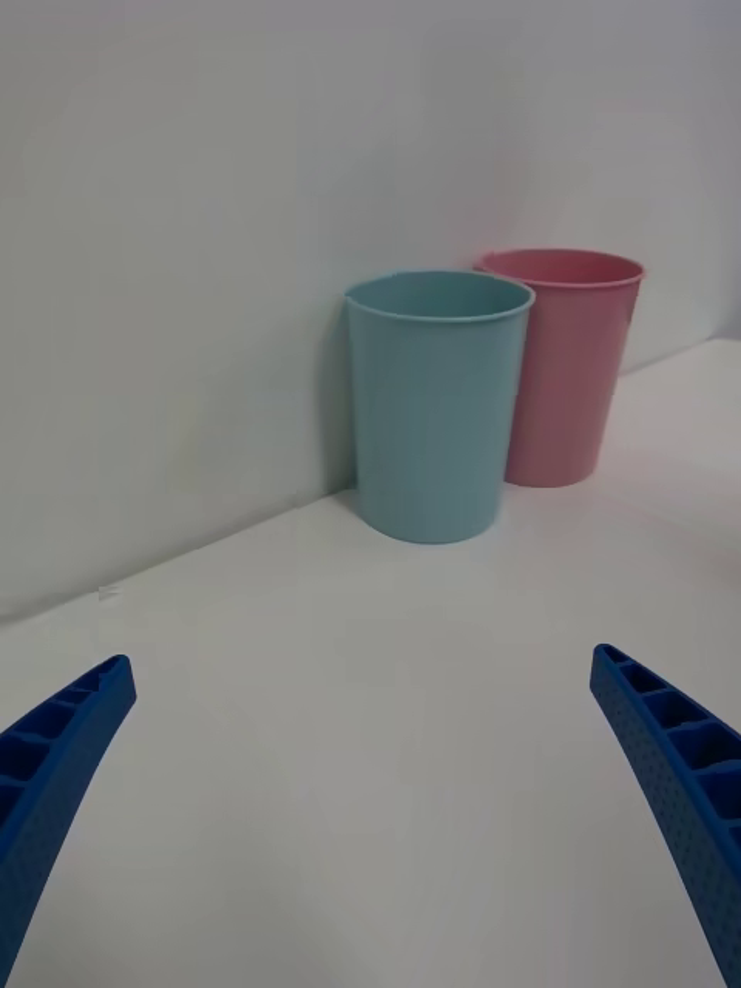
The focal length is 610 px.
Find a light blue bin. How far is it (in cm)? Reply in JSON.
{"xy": [433, 378], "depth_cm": 49.7}
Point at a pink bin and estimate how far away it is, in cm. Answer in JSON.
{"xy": [579, 320], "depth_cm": 56.8}
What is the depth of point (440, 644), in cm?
48.2
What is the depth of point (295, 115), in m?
0.47
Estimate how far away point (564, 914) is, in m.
0.30
